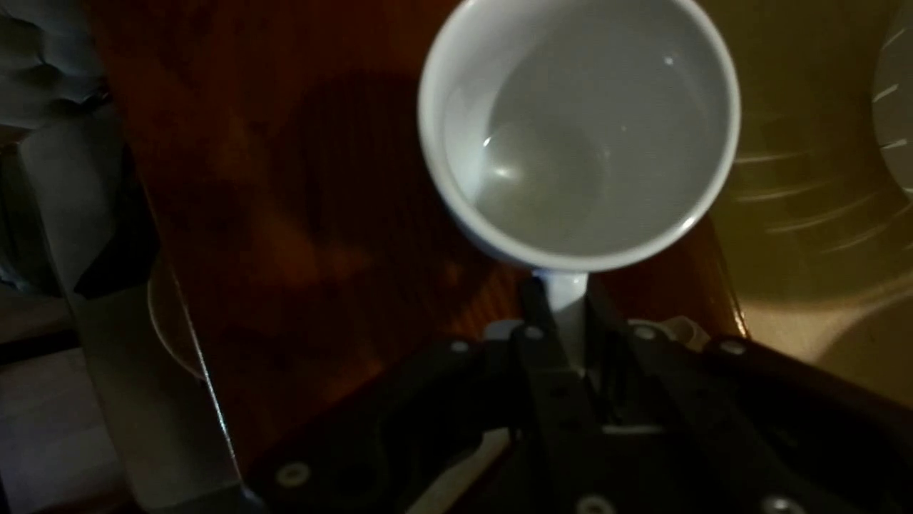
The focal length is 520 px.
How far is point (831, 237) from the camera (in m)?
0.366
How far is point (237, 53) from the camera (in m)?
0.279
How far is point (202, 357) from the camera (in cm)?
28.9
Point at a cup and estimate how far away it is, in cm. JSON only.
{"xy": [605, 114], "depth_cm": 17.3}
